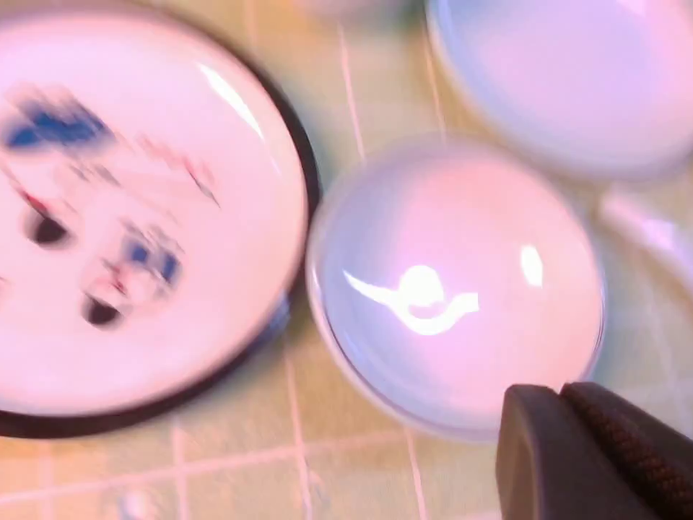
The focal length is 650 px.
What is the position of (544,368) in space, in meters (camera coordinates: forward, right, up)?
(0.309, 0.092, -0.051)

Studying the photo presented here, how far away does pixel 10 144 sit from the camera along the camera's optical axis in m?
0.26

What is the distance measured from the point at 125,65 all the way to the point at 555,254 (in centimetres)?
22.0

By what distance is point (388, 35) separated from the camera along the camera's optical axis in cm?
34.4

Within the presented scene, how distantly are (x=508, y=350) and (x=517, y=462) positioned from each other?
206 mm

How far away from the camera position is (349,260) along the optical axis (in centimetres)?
28.7

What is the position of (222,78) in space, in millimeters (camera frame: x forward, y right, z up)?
(287, -55, 80)

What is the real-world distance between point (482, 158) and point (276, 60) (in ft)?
0.36

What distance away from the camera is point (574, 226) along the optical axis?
0.33 meters

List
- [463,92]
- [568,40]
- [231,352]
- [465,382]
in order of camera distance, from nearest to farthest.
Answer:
[231,352], [465,382], [463,92], [568,40]

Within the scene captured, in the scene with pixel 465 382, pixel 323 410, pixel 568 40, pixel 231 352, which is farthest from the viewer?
pixel 568 40

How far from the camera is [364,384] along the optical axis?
27.2 cm

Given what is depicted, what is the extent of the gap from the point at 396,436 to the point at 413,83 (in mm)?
177

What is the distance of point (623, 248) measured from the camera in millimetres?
349

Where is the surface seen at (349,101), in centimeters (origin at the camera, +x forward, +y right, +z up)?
(32.2, 0.1, 7.8)

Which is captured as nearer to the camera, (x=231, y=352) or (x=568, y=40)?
(x=231, y=352)

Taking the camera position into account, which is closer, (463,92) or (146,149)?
(146,149)

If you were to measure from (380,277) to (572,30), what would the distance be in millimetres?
195

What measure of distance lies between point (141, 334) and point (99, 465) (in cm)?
5.0

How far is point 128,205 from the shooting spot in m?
0.27

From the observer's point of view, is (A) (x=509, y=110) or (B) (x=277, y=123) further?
(A) (x=509, y=110)

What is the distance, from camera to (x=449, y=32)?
336mm

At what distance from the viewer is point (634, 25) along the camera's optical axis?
0.38 metres
